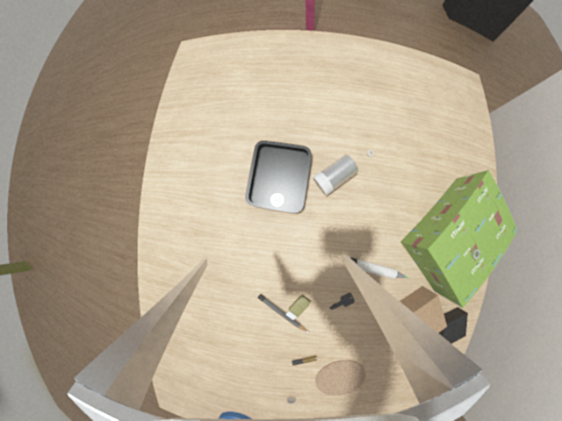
### How far into the scene is the nut at pixel (x=477, y=253), counting from the camera? Tell me briefly.
The depth is 8.5 inches.

### From the camera's point of view, is the plug at pixel (x=298, y=307) more than 6 inches away? Return a boolean.
True

### please estimate depth for the key at pixel (x=343, y=301)
Tell me briefly.
Looks like 12.6 inches.

### What's the camera's distance to the marker at pixel (x=378, y=269)? Tell me briefly.
Approximately 12.0 inches.

### I want to know how far the battery at pixel (x=335, y=174) is from the camera. Tell me briefly.
About 11.7 inches.

### For the log: distance between the tray at pixel (x=278, y=175) and the marker at pixel (x=378, y=269)? Tell me briefly.
approx 8.3 inches

### In terms of distance from the camera, by what margin does pixel (x=104, y=328) exceed the coin at pixel (x=277, y=200)? Tell me briefly.
32.4 inches.

